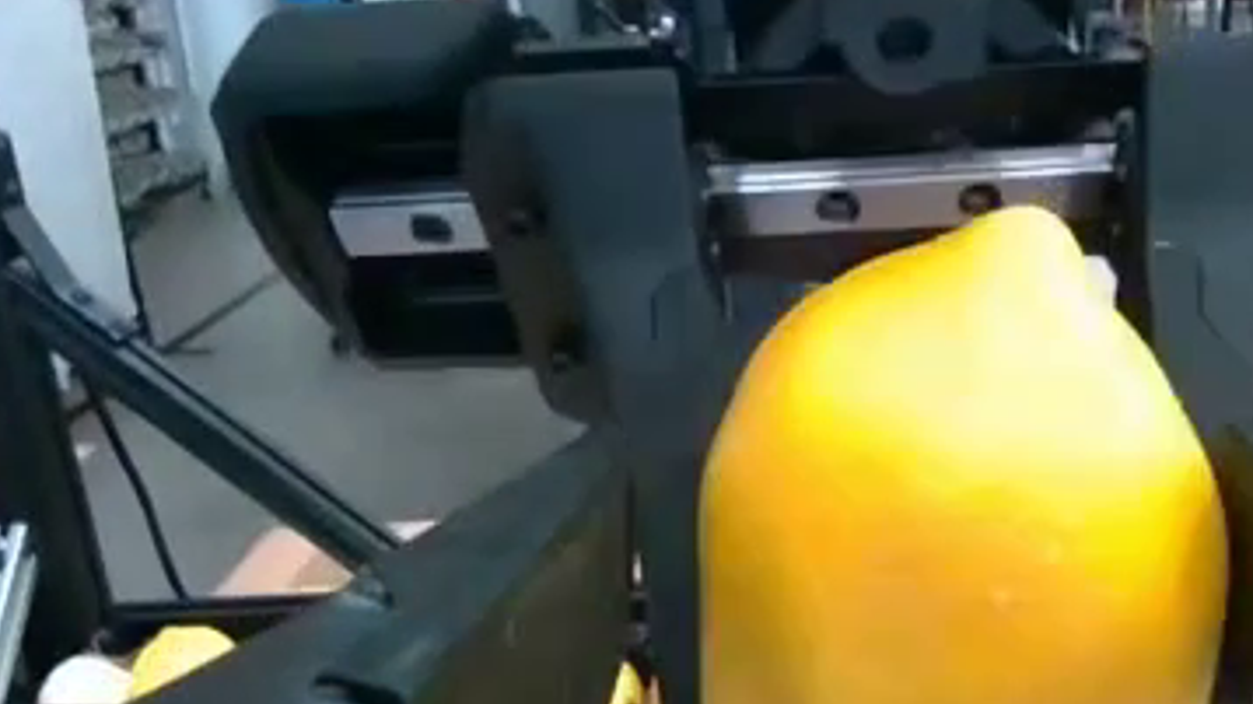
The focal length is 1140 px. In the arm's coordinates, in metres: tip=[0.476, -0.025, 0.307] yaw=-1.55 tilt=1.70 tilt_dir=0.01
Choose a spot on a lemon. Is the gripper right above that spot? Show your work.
Lemon: pixel (964, 558)
Where the gripper would land: (908, 485)
Error right in the image ~ 0.004 m
Error up in the image ~ -0.013 m
Image right, in the arm's axes = (cos(yaw), sin(yaw)) = (cos(-1.55), sin(-1.55)) = (0.021, -1.000)
Image up, in the arm's axes = (-sin(yaw), cos(yaw)) = (1.000, 0.021)
Move = error right * image right + error up * image up = 0.004 * (0.021, -1.000) + (-0.013) * (1.000, 0.021) = (-0.013, -0.004) m
New position = tip + move = (0.476, -0.025) + (-0.013, -0.004) = (0.463, -0.029) m
Distance to move = sqrt((-0.013)**2 + (-0.004)**2) = 0.014 m
Lined up (within 0.02 m)? 0.014 < 0.02, so yes
